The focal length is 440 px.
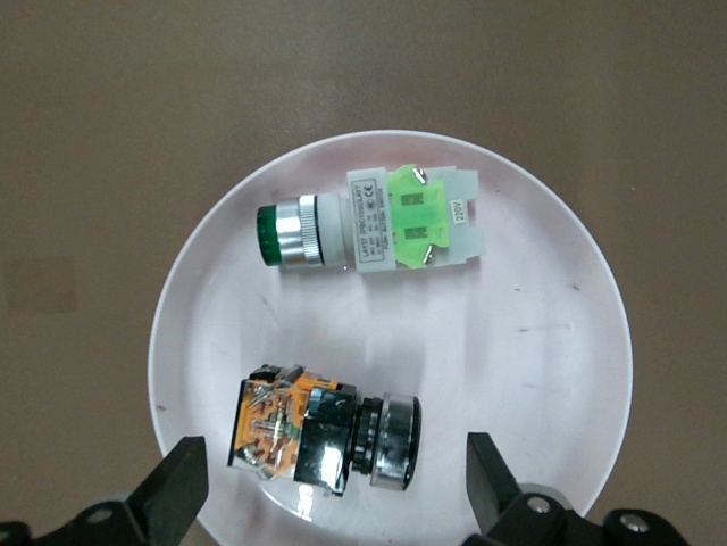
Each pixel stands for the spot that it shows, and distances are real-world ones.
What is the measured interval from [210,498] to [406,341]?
100 millimetres

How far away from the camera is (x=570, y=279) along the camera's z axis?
0.179 metres

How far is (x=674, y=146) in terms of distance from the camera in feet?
0.602

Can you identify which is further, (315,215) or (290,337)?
(290,337)

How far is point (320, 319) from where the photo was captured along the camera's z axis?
184 millimetres

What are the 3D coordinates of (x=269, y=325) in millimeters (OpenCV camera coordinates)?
(-41, 20, 184)

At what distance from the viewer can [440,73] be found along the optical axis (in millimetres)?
183

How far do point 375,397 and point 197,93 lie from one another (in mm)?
145

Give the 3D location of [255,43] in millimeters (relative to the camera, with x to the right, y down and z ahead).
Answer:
(-47, -98, 183)

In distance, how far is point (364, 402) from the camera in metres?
0.169

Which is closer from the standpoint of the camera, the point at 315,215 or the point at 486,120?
the point at 315,215

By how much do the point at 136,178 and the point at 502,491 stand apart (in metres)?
0.178

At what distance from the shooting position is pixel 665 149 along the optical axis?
184 millimetres

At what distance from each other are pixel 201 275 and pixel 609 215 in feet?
0.560

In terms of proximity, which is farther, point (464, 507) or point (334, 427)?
point (464, 507)

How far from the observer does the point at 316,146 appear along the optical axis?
16.3cm

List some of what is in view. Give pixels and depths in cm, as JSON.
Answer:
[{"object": "pink plate", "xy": [534, 340], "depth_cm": 18.4}]

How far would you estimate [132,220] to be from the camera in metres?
0.184
